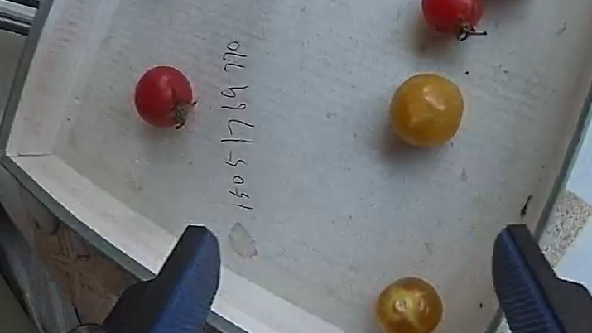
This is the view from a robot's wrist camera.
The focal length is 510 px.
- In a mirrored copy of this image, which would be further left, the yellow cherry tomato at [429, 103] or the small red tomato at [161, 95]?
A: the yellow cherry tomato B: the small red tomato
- A
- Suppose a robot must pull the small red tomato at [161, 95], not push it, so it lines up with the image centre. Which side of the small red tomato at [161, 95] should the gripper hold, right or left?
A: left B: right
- B
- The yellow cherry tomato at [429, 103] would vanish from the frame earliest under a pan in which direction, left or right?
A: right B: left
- B
